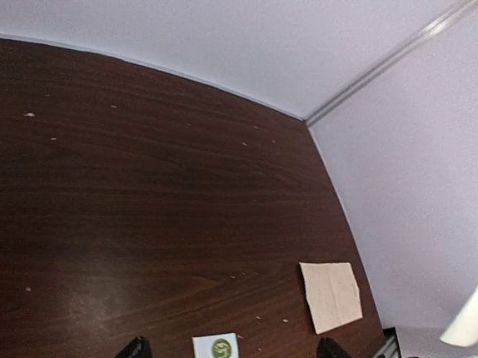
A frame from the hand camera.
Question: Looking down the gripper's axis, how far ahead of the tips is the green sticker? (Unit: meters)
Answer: roughly 0.170 metres

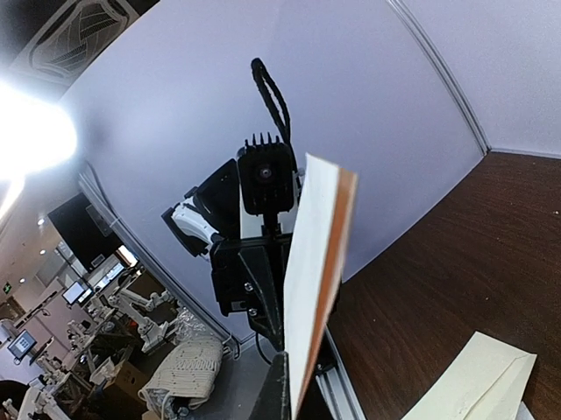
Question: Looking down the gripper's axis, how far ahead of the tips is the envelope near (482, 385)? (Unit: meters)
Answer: roughly 0.117 metres

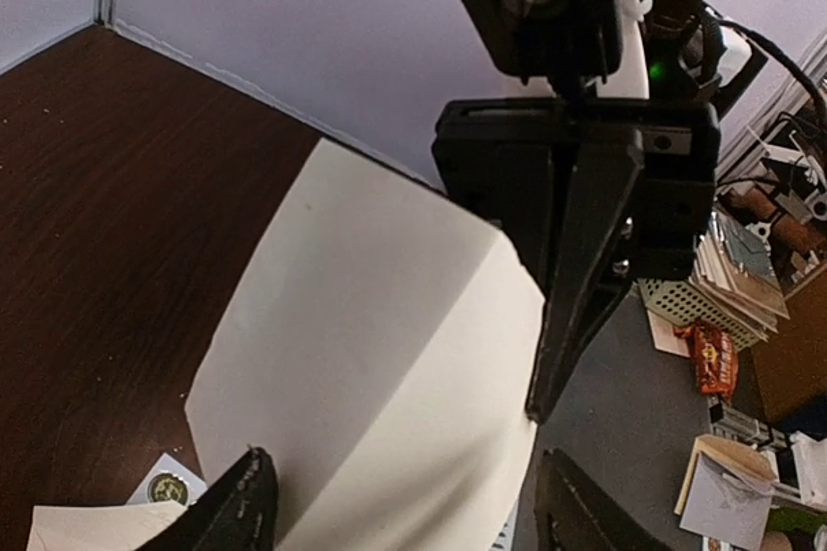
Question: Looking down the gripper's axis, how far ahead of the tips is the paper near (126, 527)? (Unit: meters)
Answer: roughly 0.075 metres

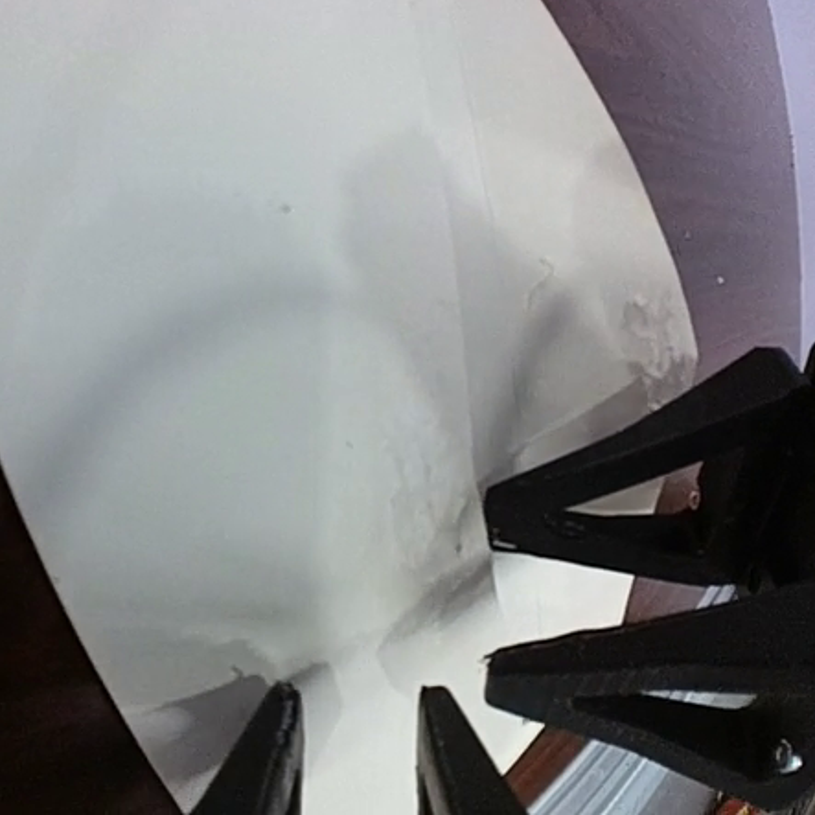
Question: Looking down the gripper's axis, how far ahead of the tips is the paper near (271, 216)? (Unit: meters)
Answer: roughly 0.035 metres

